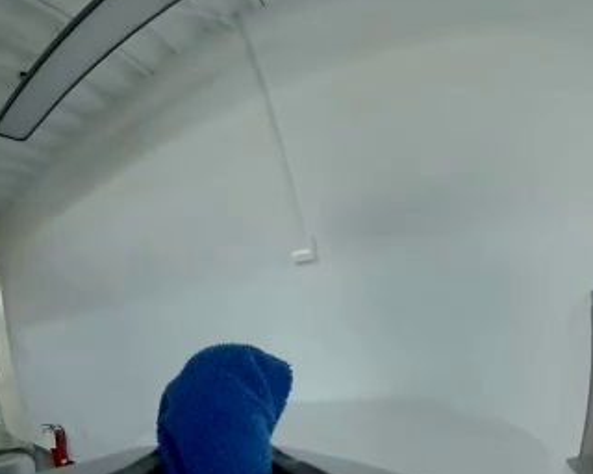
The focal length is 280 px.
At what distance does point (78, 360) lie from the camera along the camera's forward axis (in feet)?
4.47

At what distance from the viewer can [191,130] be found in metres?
1.32

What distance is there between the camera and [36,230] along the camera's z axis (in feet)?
5.53

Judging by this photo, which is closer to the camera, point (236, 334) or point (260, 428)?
point (260, 428)

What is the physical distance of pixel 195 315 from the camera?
3.834ft

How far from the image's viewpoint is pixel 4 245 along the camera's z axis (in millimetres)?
1879

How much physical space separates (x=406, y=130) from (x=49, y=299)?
7.945ft

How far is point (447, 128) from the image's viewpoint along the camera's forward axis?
1026mm

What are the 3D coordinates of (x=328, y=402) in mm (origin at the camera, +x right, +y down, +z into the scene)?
(152, 614, 964)

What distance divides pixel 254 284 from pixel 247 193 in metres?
0.38

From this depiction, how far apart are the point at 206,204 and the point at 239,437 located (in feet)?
4.08

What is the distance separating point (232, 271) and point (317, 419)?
0.70 metres

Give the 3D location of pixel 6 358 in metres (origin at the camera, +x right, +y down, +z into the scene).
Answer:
(-2.996, 1.135, 1.720)

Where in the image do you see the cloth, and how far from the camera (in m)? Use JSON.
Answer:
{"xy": [223, 461], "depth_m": 0.065}

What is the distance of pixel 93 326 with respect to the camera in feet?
4.44

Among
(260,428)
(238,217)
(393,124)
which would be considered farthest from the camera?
(238,217)

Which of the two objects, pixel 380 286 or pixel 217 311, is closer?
pixel 380 286

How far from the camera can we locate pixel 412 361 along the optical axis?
36.39 inches
